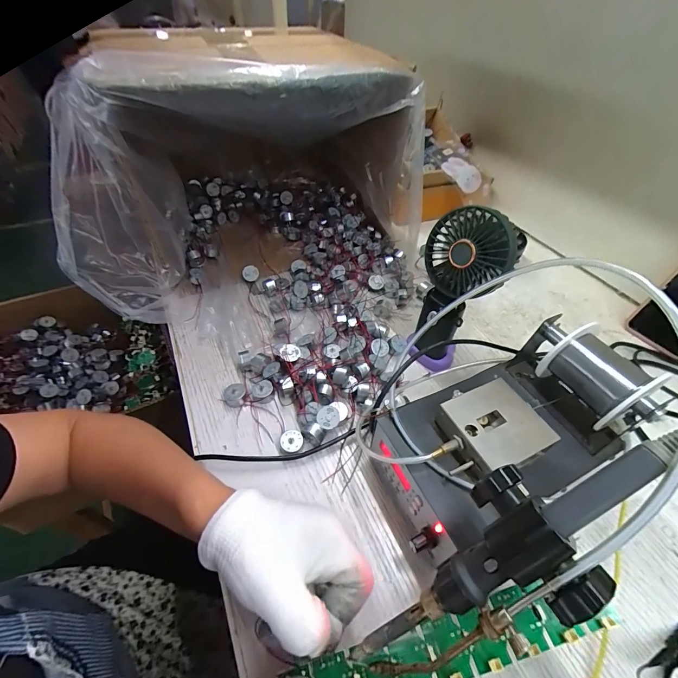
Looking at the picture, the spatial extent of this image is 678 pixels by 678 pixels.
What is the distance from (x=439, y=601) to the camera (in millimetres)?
171

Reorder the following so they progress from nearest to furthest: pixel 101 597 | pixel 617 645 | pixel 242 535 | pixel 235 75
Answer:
pixel 242 535, pixel 617 645, pixel 235 75, pixel 101 597

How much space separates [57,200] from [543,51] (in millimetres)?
777

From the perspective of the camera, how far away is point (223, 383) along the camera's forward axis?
39.5 centimetres

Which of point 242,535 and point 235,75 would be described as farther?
point 235,75

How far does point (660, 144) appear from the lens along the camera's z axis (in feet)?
1.595

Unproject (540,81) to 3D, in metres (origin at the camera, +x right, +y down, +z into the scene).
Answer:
(0.367, -0.470, 0.617)

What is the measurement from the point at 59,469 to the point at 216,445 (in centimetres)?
12.8

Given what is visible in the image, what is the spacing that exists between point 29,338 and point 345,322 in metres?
0.555

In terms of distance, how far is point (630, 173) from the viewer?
1.710ft

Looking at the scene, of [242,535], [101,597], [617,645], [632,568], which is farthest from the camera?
[101,597]

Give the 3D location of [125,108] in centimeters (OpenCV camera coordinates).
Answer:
(-19.5, -21.1, 30.9)

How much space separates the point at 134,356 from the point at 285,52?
0.480 m

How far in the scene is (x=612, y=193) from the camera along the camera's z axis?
0.542m

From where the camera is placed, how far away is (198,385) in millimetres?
392

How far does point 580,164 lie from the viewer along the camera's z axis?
1.868 ft

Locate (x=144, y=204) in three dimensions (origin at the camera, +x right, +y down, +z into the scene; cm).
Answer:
(-21.6, -14.9, 37.5)

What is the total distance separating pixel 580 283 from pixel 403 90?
38.9 cm

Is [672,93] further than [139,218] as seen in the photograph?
Yes

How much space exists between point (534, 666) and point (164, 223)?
1.757 feet

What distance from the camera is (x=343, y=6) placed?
3.490 ft

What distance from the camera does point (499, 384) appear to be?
0.290 m

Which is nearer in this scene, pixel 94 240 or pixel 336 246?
pixel 94 240
